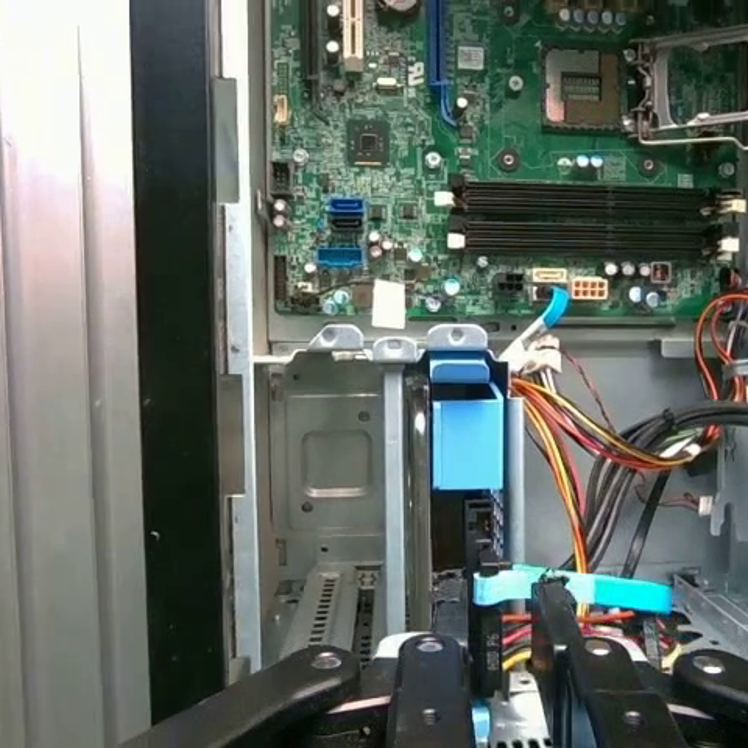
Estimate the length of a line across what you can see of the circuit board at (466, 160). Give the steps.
Physical span ≈ 24.3 cm
Edges: (271, 160), (734, 160)
Apparent span = 734 - 271 = 463 px
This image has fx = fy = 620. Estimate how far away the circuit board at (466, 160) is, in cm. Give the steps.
Distance = focal length × physical span / apparent span = 620 × 24.3 / 463 = 32.5 cm
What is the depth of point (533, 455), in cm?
34.3
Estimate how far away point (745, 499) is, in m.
0.296
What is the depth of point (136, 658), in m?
0.327
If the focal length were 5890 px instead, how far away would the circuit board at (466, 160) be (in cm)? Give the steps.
Distance = focal length × physical span / apparent span = 5890 × 24.3 / 463 = 309.1 cm
